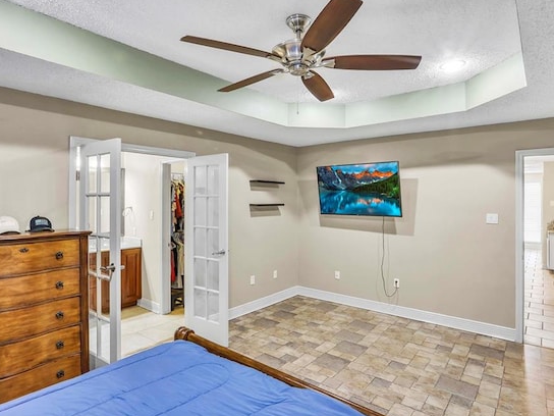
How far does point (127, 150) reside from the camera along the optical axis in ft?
11.0

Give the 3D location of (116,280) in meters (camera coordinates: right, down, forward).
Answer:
(-1.29, 0.58, 2.72)

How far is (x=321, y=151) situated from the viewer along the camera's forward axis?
17.1 ft

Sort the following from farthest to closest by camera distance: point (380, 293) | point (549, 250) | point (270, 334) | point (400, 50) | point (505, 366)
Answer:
point (549, 250)
point (380, 293)
point (270, 334)
point (505, 366)
point (400, 50)

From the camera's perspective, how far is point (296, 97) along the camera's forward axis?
377 cm

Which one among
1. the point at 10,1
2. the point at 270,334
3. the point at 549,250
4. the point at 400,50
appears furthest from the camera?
the point at 549,250

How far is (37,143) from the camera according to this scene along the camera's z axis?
2.70 metres

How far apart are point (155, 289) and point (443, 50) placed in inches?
165

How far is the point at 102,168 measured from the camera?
283 centimetres

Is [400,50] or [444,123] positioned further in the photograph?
[444,123]

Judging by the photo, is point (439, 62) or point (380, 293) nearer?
point (439, 62)

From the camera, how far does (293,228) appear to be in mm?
5441

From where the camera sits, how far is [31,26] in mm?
2034

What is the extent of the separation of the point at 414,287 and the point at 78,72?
425cm

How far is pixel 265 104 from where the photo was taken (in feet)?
12.2

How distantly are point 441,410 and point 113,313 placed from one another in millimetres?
2599

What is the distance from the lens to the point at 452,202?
164 inches

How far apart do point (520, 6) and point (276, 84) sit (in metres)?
2.15

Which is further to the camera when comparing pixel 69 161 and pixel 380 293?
pixel 380 293

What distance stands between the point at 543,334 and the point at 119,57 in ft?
16.6

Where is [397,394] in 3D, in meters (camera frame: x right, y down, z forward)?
(0.95, 1.47, 2.74)

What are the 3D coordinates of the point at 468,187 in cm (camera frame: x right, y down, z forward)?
(224, -25, 405)

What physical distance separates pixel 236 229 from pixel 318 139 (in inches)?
67.6
